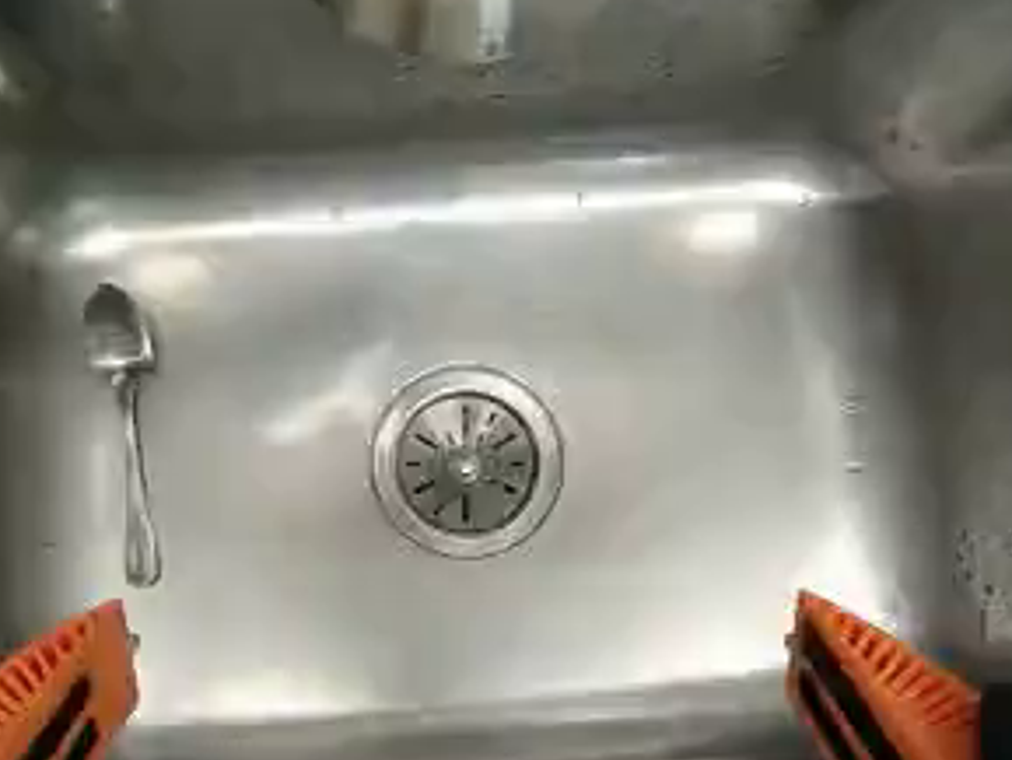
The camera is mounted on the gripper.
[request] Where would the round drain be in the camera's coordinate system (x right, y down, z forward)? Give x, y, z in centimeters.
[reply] (0.6, 1.4, 50.6)
